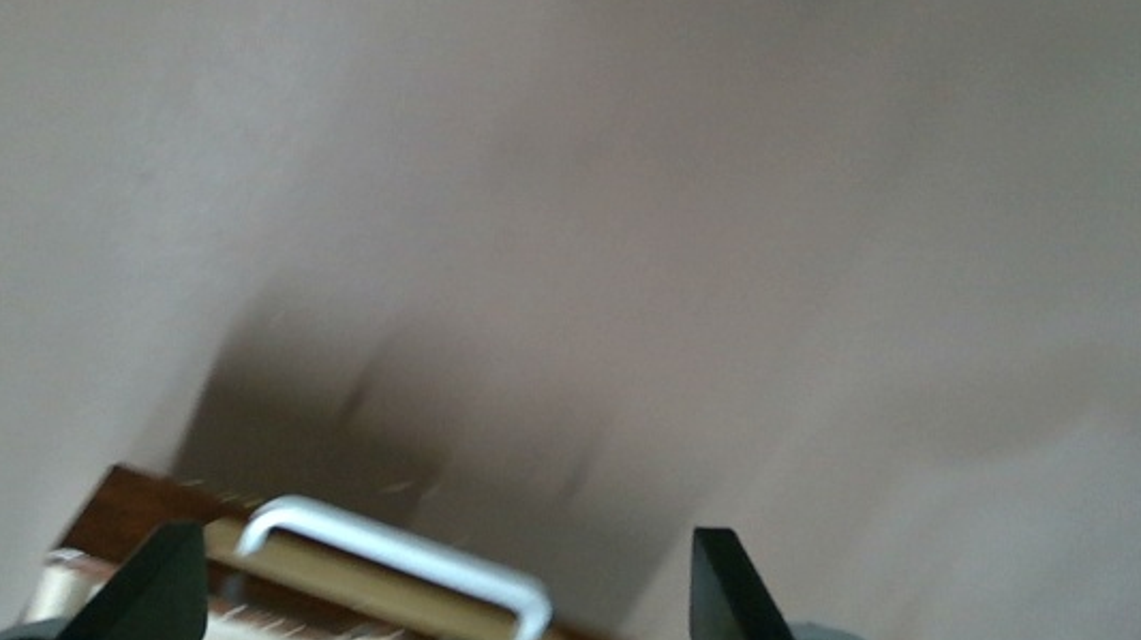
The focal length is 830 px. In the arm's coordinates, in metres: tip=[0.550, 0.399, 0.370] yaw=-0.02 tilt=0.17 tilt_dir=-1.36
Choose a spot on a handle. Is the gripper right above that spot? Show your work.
Handle: pixel (394, 555)
Spot straight below the gripper: (464, 175)
Gap right in the image ≈ -0.041 m
Gap up in the image ≈ -0.171 m
Image right, in the arm's axes = (cos(yaw), sin(yaw)) = (cos(-0.02), sin(-0.02)) = (1.000, -0.020)
Image up, in the arm's axes = (-sin(yaw), cos(yaw)) = (0.020, 1.000)
Move = gap right * image right + gap up * image up = -0.041 * (1.000, -0.020) + (-0.171) * (0.020, 1.000) = (-0.044, -0.170) m
Target = tip + move = (0.550, 0.399) + (-0.044, -0.170) = (0.506, 0.229) m
Length of the move = sqrt((-0.044)^2 + (-0.170)^2) = 0.176 m
Lined up (within 0.02 m)? 0.176 >= 0.02, so no
